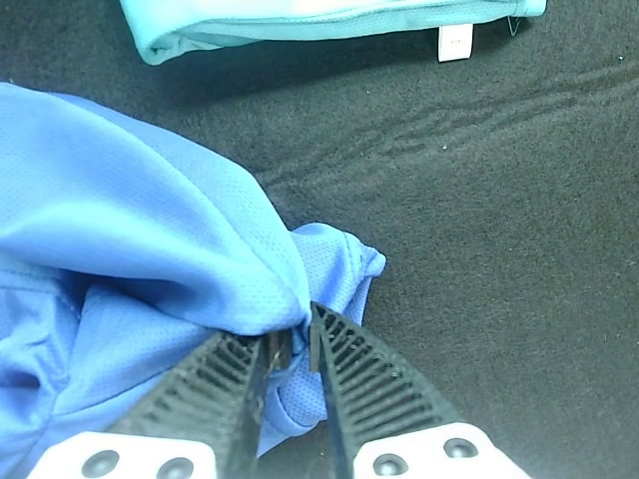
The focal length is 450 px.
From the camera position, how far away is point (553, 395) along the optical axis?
0.183 metres

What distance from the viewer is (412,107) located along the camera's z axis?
7.52 inches

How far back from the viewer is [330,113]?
189mm

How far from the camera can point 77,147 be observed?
0.120 m

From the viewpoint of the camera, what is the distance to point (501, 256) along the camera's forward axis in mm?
187

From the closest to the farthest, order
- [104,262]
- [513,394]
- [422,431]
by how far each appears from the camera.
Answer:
[422,431] < [104,262] < [513,394]

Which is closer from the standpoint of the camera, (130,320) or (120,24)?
(130,320)

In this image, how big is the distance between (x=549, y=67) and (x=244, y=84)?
130 mm

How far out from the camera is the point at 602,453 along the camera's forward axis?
0.182 metres

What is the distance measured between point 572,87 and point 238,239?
164mm

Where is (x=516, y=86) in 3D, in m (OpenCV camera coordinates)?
(0.086, -0.062, 0.194)

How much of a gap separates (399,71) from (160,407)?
0.160 meters

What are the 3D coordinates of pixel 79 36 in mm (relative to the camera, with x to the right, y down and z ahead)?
(-96, -81, 187)

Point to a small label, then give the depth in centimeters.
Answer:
(455, 39), 19.0 centimeters

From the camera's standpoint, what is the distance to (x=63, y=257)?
114mm

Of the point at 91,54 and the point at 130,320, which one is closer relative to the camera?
the point at 130,320

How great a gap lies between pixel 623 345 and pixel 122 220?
0.196 meters

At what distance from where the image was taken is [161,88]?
187mm
